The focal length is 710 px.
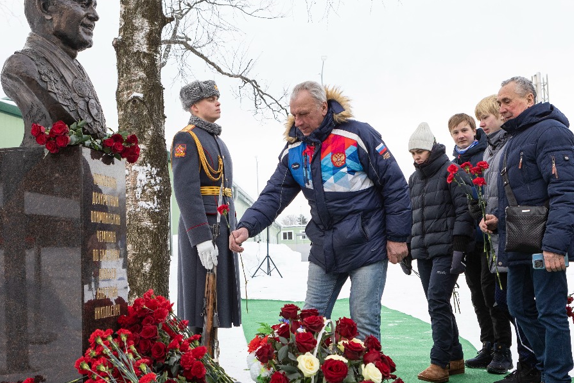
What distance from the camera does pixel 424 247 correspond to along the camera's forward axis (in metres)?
6.04

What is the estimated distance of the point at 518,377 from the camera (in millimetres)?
5369

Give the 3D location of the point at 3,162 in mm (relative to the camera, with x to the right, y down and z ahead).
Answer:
(-1575, -159, 3957)

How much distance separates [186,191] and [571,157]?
268cm

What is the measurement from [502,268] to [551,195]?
0.81m

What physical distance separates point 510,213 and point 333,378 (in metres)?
1.99

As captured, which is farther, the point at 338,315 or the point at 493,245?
the point at 338,315

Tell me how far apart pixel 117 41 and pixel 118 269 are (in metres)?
3.84

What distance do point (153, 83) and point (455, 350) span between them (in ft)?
13.0

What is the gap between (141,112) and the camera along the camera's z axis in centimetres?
729

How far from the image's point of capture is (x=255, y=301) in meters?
14.8

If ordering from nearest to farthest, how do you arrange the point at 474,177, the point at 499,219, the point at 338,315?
the point at 499,219
the point at 474,177
the point at 338,315

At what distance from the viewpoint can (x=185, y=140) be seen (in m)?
5.43

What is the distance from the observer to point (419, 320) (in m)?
10.8

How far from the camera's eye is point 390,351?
7.78 m

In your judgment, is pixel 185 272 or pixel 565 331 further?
pixel 185 272

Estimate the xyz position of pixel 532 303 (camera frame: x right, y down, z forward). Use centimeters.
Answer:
(172, 79, 498)

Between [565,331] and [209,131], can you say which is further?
[209,131]

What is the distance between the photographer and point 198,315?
5.43 metres

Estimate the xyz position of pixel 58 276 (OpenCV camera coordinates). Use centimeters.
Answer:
(-124, 46, 385)

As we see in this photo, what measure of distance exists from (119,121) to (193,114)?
1.95m

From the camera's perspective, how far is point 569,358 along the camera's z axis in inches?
181

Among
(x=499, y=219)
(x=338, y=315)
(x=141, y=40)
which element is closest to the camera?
(x=499, y=219)
